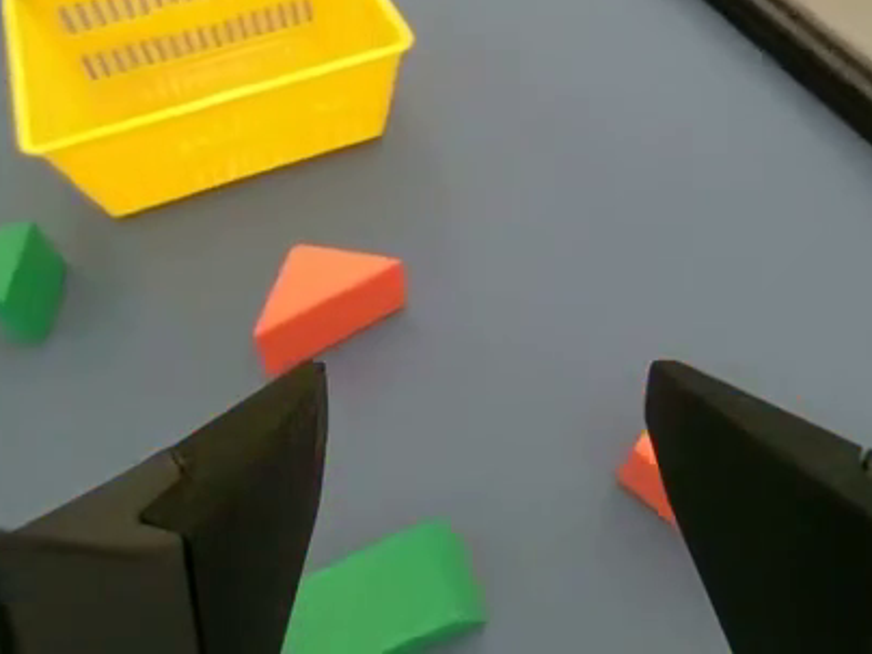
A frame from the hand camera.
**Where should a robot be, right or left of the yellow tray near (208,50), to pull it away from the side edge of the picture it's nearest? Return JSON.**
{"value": "right"}

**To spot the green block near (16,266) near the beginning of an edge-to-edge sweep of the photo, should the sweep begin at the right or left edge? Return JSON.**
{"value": "left"}

